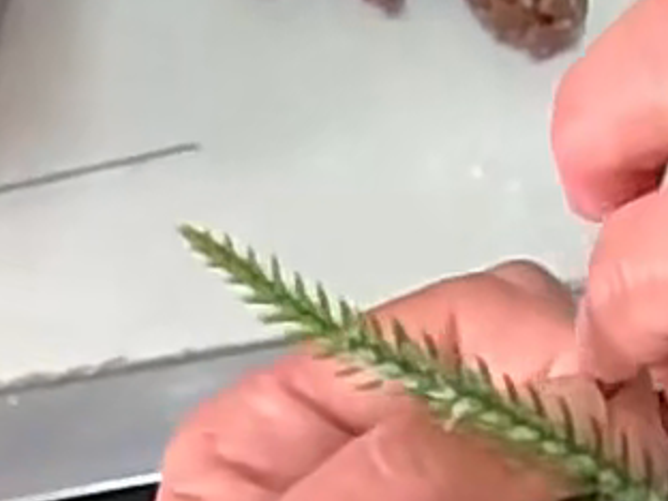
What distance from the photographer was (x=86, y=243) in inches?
14.70

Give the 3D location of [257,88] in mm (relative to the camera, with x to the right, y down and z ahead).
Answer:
(-19, -41, 394)

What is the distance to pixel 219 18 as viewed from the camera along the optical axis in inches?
15.97

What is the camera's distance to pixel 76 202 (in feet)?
1.245

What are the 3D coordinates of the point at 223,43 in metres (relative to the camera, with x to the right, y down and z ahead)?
(-0.029, -0.054, 0.402)

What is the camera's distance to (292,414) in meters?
0.220

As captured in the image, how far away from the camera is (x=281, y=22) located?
40.3cm

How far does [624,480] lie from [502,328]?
34 mm

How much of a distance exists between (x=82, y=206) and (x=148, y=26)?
0.185ft

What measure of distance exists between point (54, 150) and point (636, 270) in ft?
0.790

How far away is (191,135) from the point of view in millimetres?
389

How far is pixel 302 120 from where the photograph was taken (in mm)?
389

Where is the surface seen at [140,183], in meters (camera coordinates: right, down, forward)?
(-0.048, -0.017, 0.382)

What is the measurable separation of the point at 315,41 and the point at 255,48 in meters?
0.016

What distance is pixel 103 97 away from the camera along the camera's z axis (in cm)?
39.5

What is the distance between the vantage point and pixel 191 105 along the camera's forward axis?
393 mm

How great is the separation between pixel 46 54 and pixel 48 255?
60 millimetres
